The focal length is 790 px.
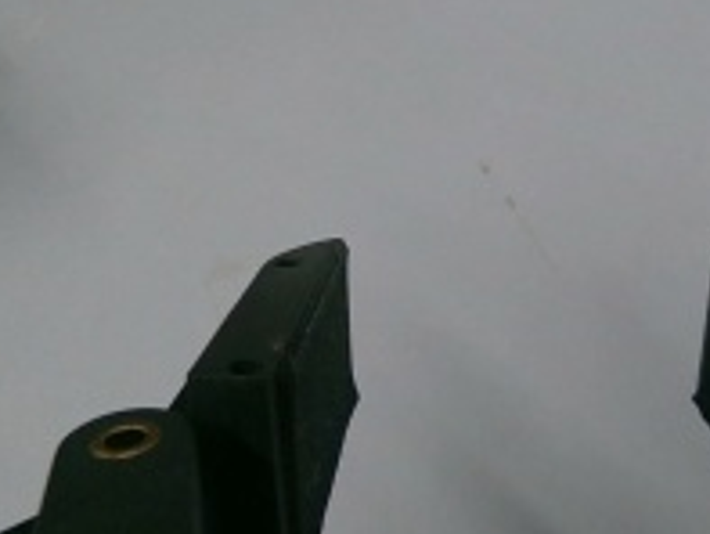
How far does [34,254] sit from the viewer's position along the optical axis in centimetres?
22.6

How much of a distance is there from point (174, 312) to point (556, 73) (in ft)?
0.39

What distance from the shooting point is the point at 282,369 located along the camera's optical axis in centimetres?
7.7

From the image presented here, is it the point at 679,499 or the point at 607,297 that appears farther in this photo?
the point at 607,297

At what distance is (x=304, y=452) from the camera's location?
0.08 m

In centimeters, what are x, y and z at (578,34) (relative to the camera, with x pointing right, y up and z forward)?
(6.5, 6.7, 22.0)

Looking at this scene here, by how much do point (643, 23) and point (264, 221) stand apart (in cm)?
12.0

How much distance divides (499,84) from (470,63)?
0.01 m

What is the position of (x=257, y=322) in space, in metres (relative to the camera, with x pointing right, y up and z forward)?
(-0.010, -0.006, 0.085)

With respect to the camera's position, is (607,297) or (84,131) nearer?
(607,297)

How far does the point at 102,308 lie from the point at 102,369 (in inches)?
0.74

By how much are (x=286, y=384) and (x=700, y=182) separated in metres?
0.14

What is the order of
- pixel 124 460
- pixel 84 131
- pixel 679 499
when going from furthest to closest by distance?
pixel 84 131 > pixel 679 499 > pixel 124 460

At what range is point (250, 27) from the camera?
26.3 cm

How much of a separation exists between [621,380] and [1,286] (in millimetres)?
163

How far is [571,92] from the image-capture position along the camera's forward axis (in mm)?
208

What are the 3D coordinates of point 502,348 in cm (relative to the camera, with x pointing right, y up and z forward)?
(3.3, -1.8, 16.8)

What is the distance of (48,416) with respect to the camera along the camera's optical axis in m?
0.19

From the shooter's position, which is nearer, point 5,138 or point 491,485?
point 491,485

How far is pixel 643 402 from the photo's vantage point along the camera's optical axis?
0.497 ft

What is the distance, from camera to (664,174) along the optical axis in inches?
7.18

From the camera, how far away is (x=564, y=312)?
6.65 inches

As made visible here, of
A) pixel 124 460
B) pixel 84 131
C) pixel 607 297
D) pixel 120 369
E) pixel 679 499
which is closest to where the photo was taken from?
pixel 124 460
